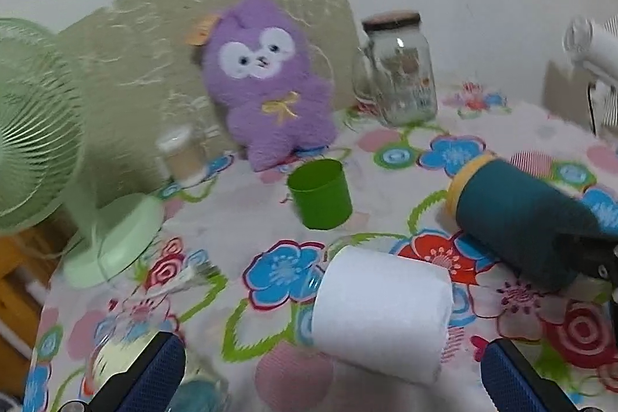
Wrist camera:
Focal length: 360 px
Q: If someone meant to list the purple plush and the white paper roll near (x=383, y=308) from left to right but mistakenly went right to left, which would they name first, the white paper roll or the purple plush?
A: The white paper roll.
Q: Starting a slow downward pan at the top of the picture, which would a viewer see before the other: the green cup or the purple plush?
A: The purple plush.
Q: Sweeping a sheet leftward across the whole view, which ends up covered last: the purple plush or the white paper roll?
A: The purple plush.
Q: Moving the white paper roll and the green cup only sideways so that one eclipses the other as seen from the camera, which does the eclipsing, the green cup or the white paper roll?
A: The white paper roll.
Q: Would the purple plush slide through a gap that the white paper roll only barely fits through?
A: No.
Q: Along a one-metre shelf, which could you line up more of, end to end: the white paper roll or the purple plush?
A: The white paper roll.
